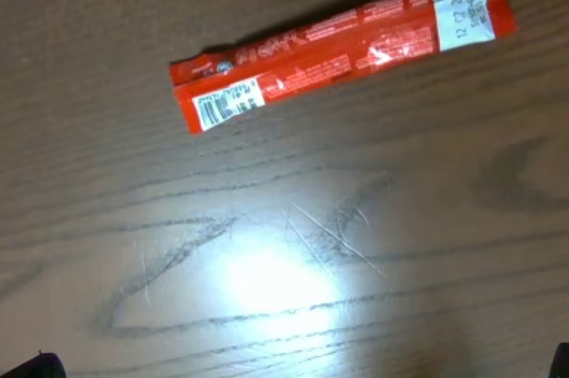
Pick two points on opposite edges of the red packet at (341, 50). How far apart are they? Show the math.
True span: about 2.7 cm
Edge pixels: (331, 18), (351, 77)
Span in pixels = sqrt((351 - 331)^2 + (77 - 18)^2) = 62 px
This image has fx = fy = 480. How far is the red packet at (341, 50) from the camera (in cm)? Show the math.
Depth = focal length * true span / span in pixels = 480 * 2.7 / 62 = 20.9 cm
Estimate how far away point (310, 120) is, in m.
0.23
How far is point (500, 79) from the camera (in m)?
0.23
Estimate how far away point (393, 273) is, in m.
0.26
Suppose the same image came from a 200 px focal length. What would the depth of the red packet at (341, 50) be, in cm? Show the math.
Depth = focal length * true span / span in pixels = 200 * 2.7 / 62 = 8.7 cm
